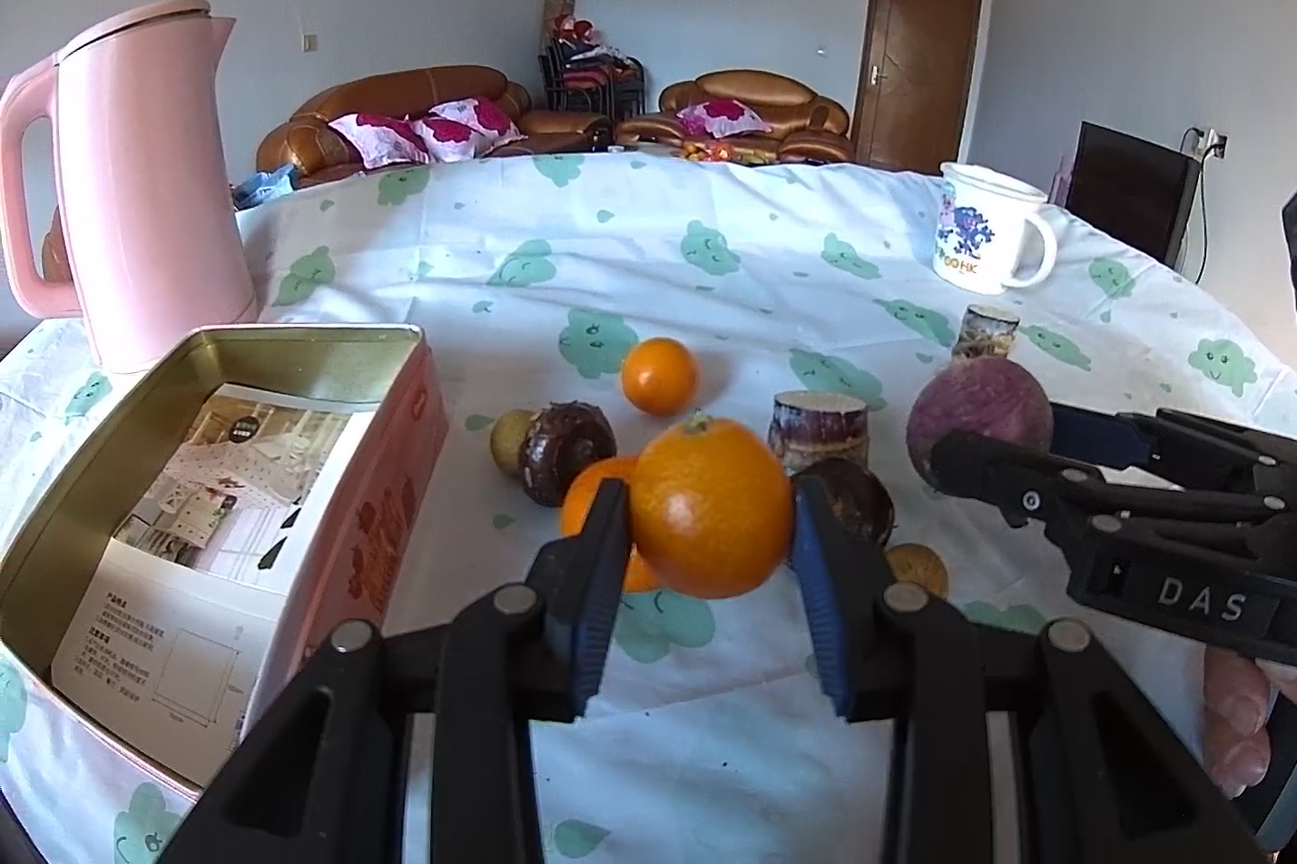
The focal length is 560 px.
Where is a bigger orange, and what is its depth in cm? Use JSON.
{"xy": [708, 487], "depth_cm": 10.4}
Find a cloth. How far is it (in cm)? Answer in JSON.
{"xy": [708, 782], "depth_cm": 11.2}
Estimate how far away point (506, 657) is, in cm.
6.4
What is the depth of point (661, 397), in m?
0.241
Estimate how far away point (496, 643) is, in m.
0.065
